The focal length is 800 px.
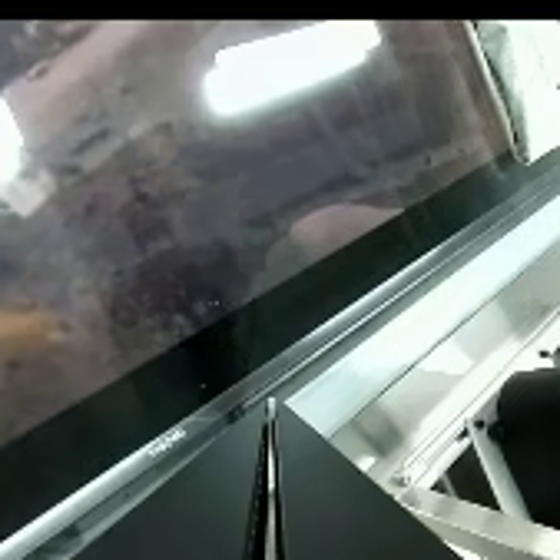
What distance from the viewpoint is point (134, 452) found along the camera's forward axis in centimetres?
46.0

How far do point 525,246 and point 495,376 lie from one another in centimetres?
15.9

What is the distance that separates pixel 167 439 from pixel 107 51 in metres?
0.244

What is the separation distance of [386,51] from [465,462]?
355 mm

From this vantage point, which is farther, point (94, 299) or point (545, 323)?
point (545, 323)

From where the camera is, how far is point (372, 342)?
0.596 m

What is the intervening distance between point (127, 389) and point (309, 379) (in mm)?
138

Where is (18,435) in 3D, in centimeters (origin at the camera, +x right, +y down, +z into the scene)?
(-13.8, 8.2, 41.5)

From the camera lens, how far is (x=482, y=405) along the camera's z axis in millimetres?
639

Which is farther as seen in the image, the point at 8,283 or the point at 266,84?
the point at 266,84

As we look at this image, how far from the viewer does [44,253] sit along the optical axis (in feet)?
1.464

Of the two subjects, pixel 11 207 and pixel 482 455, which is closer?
pixel 11 207

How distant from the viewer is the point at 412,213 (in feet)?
2.250

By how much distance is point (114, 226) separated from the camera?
481mm

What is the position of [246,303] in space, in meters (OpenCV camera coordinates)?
(-0.023, 0.016, 0.542)

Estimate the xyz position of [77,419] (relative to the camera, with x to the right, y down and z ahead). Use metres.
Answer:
(-0.113, 0.078, 0.440)

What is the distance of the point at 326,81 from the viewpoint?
2.100 ft

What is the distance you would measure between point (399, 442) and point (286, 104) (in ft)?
0.884

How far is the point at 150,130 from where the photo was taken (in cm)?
51.3

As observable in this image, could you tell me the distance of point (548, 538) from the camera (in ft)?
1.417

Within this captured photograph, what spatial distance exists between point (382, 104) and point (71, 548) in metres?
0.442
